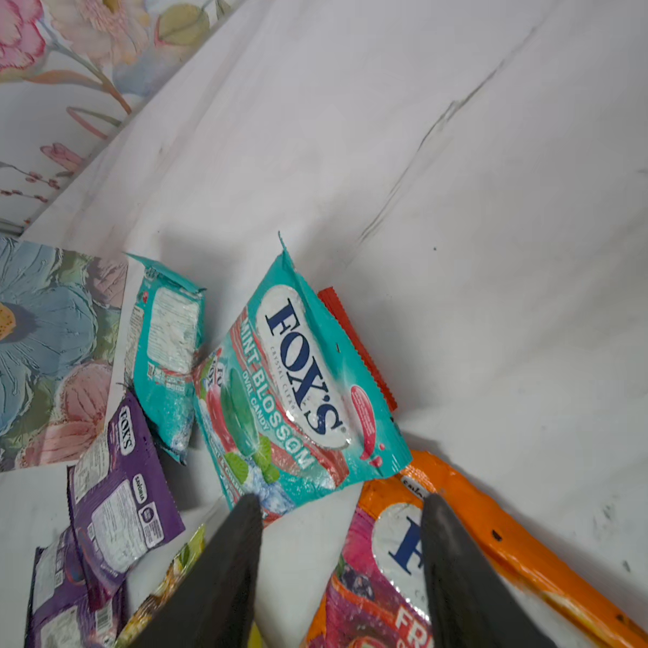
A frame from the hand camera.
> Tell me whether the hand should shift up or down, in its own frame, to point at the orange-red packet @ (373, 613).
down
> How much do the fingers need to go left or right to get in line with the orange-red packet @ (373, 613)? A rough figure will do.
right by 2 cm
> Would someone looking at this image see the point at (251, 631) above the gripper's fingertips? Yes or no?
no
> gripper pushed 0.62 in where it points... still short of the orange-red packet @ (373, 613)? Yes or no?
yes
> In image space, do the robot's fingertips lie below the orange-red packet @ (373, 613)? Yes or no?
no
